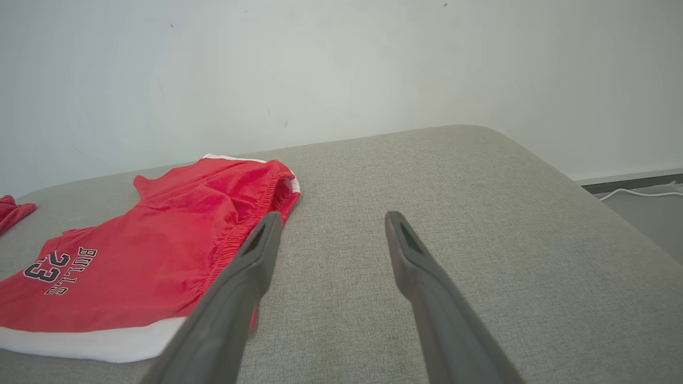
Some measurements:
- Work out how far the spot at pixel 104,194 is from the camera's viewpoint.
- 41.9 centimeters.
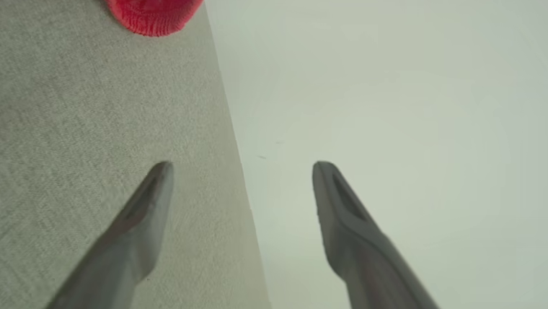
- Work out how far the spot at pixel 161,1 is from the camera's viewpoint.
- 17.6 centimeters.
